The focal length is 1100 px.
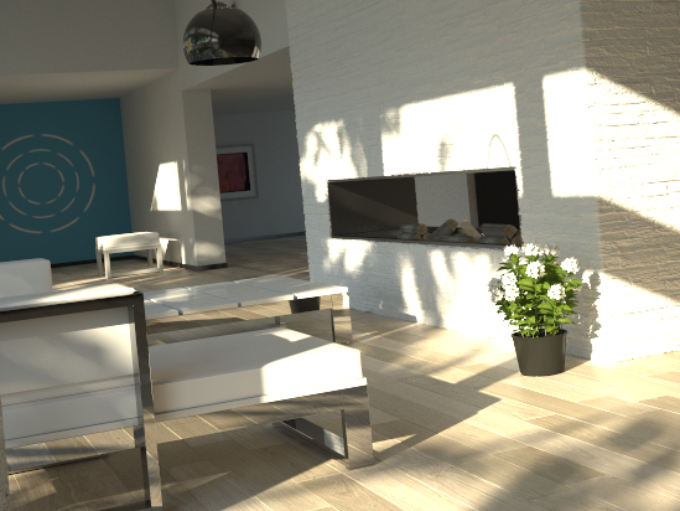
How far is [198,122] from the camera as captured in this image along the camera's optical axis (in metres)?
11.9

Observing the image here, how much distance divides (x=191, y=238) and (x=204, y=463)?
333 inches

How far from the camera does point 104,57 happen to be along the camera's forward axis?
11527 millimetres

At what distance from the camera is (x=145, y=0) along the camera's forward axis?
11.7 metres

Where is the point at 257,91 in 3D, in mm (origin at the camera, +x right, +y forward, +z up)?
(-966, 12759, 1914)

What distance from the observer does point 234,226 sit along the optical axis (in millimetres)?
16809

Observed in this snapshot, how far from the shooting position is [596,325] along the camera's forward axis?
4833 millimetres

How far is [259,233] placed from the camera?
1695cm

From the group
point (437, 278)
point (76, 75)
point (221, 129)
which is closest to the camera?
point (437, 278)

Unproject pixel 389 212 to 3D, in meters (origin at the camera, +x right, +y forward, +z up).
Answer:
(0.36, 7.88, 0.31)

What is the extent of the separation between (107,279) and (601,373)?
824cm

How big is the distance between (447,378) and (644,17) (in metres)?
1.82

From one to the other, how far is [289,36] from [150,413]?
5309 mm

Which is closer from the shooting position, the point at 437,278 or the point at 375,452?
the point at 375,452

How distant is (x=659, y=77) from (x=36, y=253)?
11.3 metres

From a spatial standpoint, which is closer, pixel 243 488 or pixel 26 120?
pixel 243 488

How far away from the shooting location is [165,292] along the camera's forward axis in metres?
6.70

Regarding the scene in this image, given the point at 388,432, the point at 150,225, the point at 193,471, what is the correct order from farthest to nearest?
the point at 150,225, the point at 388,432, the point at 193,471

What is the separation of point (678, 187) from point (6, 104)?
37.4ft

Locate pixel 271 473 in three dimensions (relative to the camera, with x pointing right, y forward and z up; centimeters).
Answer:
(-21, 356, -69)

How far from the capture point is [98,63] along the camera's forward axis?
1150 cm

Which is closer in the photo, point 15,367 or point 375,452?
point 15,367

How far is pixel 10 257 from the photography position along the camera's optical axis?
14.6m
